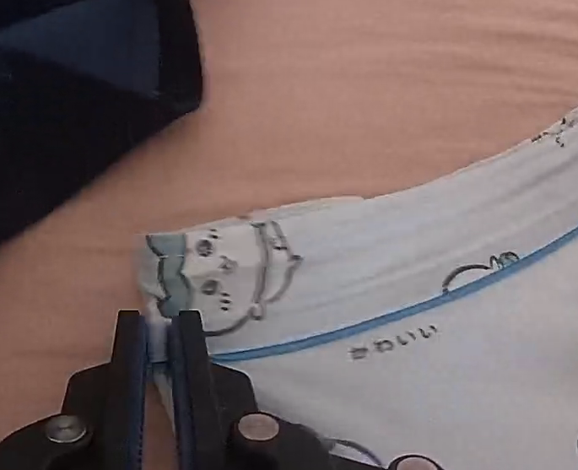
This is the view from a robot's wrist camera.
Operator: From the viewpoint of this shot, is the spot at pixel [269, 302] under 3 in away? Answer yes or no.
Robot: No
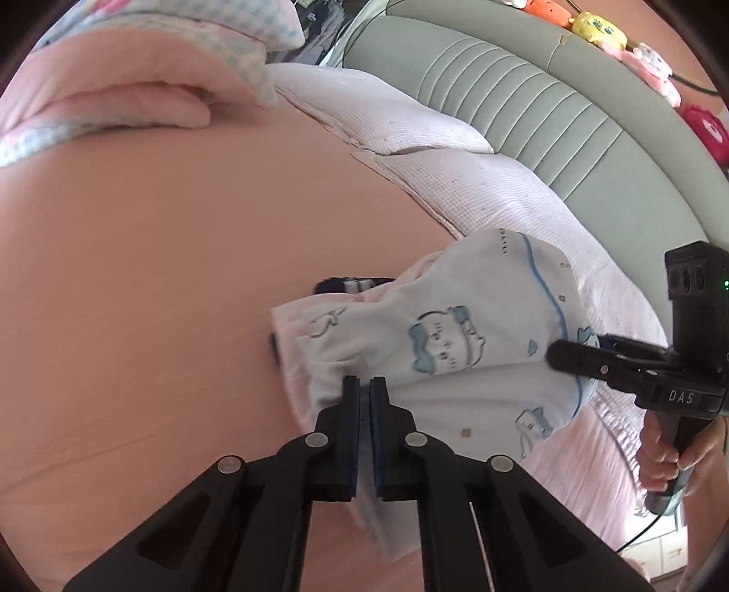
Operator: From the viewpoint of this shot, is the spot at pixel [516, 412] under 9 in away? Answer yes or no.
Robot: Yes
